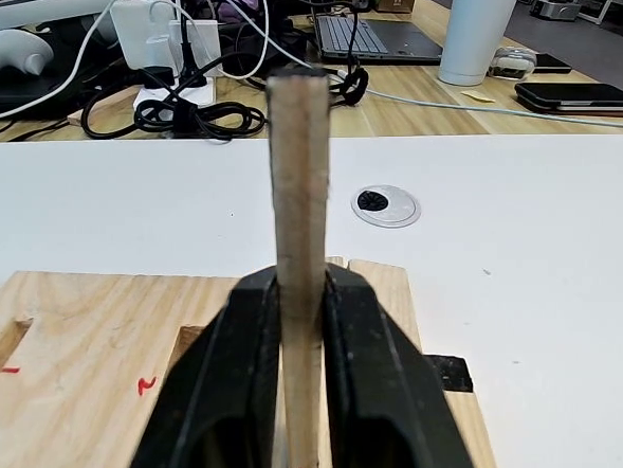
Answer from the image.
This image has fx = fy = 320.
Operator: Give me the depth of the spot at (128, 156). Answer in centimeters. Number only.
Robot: 32.7
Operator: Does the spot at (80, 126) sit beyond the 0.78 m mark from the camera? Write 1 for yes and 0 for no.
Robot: 0
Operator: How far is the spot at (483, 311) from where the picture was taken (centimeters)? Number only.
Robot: 20.1
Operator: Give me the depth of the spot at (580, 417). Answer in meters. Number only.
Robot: 0.156
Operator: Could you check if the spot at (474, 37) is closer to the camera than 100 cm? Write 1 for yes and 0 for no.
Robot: 1
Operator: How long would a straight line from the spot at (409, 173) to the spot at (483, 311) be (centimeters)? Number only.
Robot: 16.0
